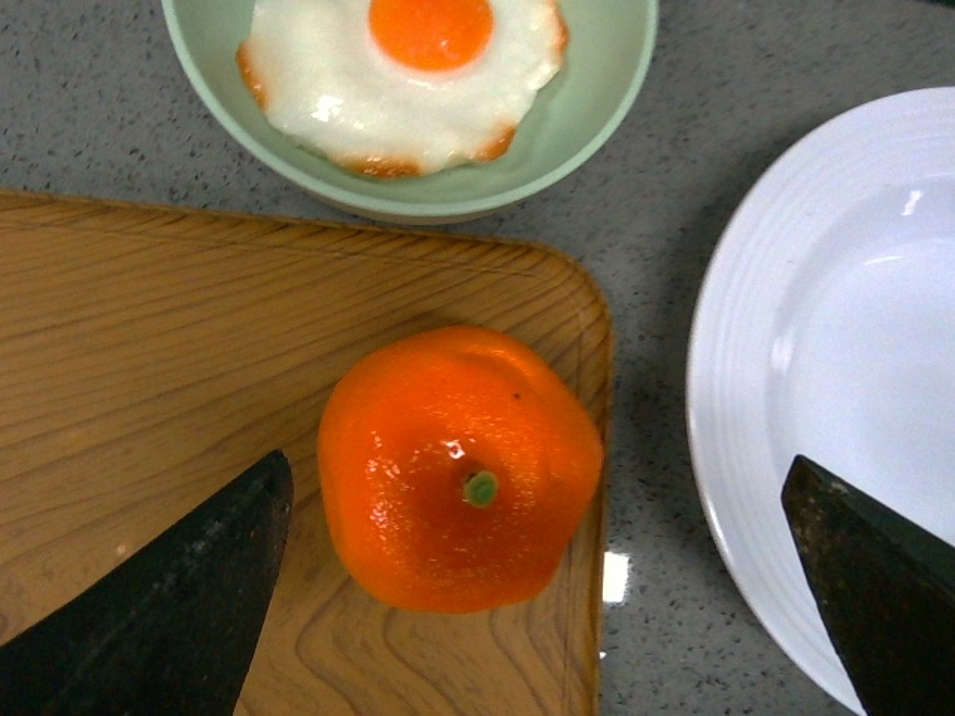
* **required lateral move for the orange at (461, 464):** Left.
* **the plate at (836, 328) distance along gripper axis:** 12.0 centimetres.
* **the orange at (461, 464) approach-axis distance ahead of gripper:** 2.5 centimetres.
* **the plate at (836, 328) left-right relation to gripper:** Right.
